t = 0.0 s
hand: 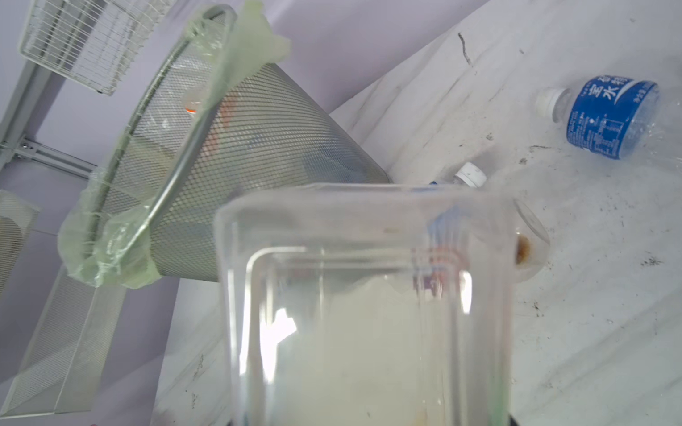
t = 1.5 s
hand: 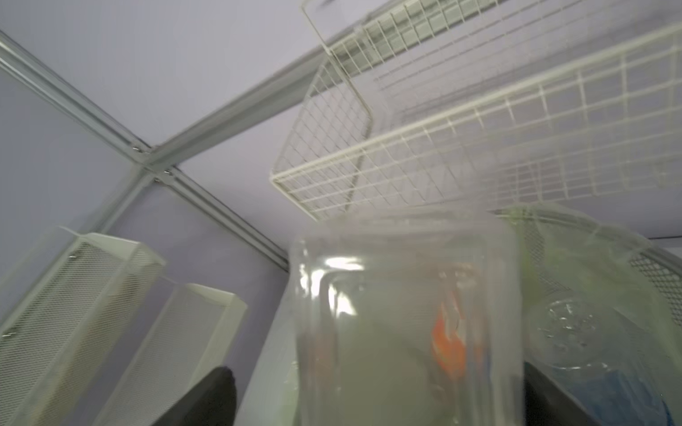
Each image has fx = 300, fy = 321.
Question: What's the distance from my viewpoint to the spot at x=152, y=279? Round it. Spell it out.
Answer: Forty-nine centimetres.

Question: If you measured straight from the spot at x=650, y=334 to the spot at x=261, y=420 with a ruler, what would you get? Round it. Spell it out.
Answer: Sixty-four centimetres.

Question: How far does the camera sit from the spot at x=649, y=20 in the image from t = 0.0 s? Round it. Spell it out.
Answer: Twenty-eight centimetres.

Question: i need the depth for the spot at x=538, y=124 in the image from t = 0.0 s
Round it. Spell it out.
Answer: Thirty-three centimetres.

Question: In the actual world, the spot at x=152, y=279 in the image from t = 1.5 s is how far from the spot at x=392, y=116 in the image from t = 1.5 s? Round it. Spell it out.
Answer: Forty-two centimetres.

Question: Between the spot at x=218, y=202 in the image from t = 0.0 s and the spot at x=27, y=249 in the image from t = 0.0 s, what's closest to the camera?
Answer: The spot at x=218, y=202 in the image from t = 0.0 s.

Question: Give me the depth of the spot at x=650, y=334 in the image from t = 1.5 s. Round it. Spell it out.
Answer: Seventeen centimetres.

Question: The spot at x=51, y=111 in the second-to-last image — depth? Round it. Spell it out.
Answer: Sixty-six centimetres.

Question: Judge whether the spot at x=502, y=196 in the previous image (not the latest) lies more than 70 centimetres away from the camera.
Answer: Nope.

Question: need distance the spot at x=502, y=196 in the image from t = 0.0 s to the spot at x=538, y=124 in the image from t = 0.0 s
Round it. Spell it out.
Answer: Nine centimetres.

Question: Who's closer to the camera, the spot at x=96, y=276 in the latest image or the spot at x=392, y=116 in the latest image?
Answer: The spot at x=392, y=116 in the latest image.

